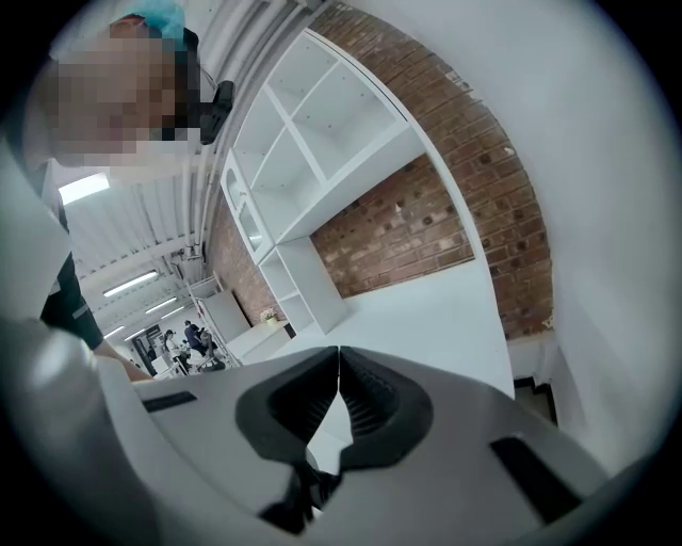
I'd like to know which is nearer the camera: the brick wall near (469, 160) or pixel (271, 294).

The brick wall near (469, 160).

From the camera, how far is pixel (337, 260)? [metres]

0.963 m.

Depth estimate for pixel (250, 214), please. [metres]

0.773 m.

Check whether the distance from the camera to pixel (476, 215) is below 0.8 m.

Yep.

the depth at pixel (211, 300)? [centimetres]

215.5 cm.

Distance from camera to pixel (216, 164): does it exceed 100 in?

Nope.

